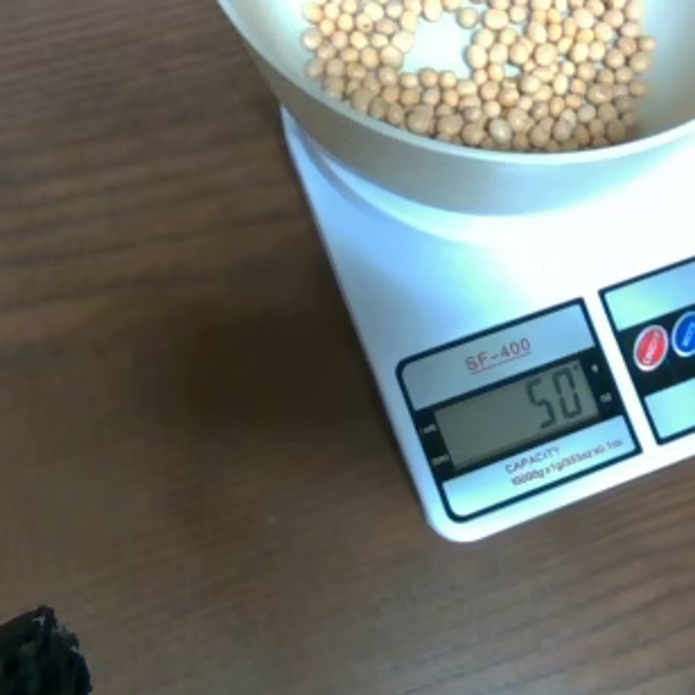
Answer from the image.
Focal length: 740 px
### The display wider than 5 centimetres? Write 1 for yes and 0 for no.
0

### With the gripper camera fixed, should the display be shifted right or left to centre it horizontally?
Left

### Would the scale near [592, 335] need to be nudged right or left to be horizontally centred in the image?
Left

